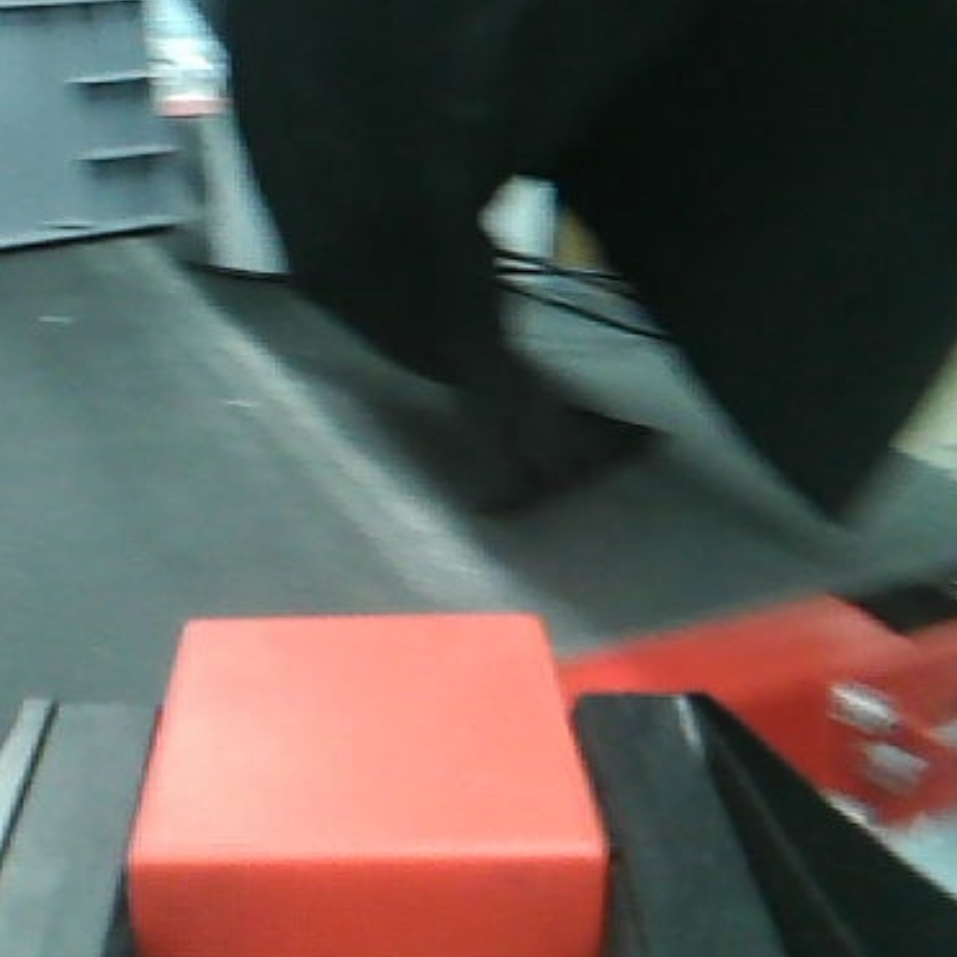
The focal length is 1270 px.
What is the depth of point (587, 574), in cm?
62.2
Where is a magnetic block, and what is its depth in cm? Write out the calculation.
Location: (366, 863)
Edges: (132, 856), (605, 856)
Apparent span = 605 − 132 = 473 px
Real span ≈ 3.2 cm
Depth = focal length × real span ÷ apparent span = 1270 × 3.2 ÷ 473 = 8.6 cm
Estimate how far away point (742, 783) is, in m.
0.094
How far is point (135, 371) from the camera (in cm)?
87.7
